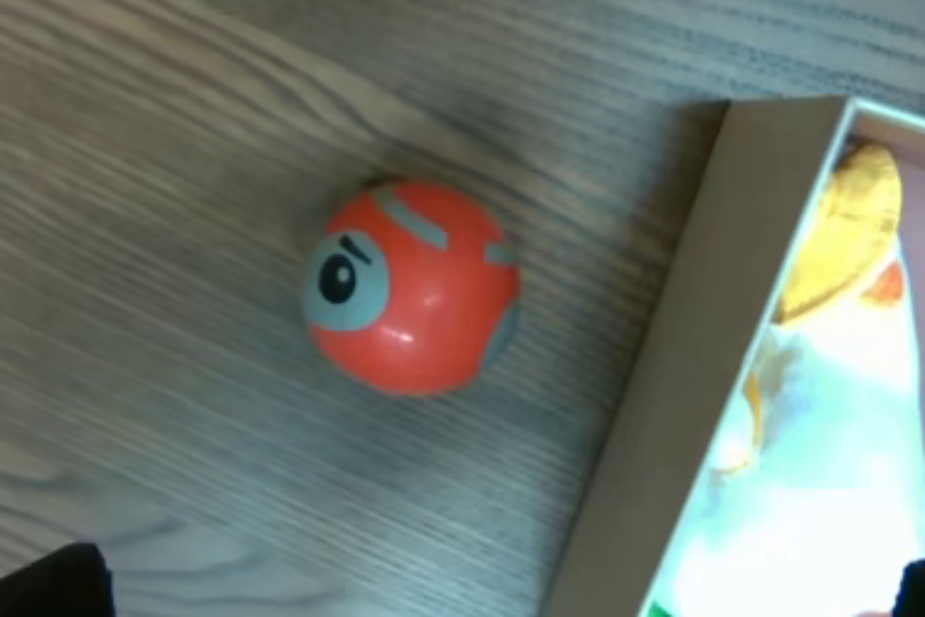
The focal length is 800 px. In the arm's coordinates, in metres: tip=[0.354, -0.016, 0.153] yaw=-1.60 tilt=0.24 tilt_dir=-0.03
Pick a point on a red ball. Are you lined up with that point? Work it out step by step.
Red ball: at (413, 277)
Where the gripper would land: (502, 337)
Error right in the image ≈ -0.022 m
Error up in the image ≈ 0.017 m
Image right, in the arm's axes = (cos(yaw), sin(yaw)) = (cos(-1.60), sin(-1.60)) = (-0.029, -1.000)
Image up, in the arm's axes = (-sin(yaw), cos(yaw)) = (1.000, -0.029)
Move = error right × image right + error up × image up = -0.022 × (-0.029, -1.000) + 0.017 × (1.000, -0.029) = (0.018, 0.022) m
Target = tip + move = (0.354, -0.016) + (0.018, 0.022) = (0.372, 0.006) m
Length of the move = √(0.018² + 0.022²) = 0.028 m
Lined up (within 0.02 m)? 0.028 ≥ 0.02, so no
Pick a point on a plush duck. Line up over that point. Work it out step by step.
Plush duck: at (795, 546)
Where the gripper would land: (502, 337)
Error right in the image ≈ 0.071 m
Error up in the image ≈ -0.044 m
Image right, in the arm's axes = (cos(yaw), sin(yaw)) = (cos(-1.60), sin(-1.60)) = (-0.029, -1.000)
Image up, in the arm's axes = (-sin(yaw), cos(yaw)) = (1.000, -0.029)
Move = error right × image right + error up × image up = 0.071 × (-0.029, -1.000) + (-0.044) × (1.000, -0.029) = (-0.046, -0.070) m
Target = tip + move = (0.354, -0.016) + (-0.046, -0.070) = (0.308, -0.086) m
Length of the move = √((-0.046)² + (-0.070)²) = 0.084 m
Lined up before moving (within 0.02 m)? 0.084 ≥ 0.02, so no
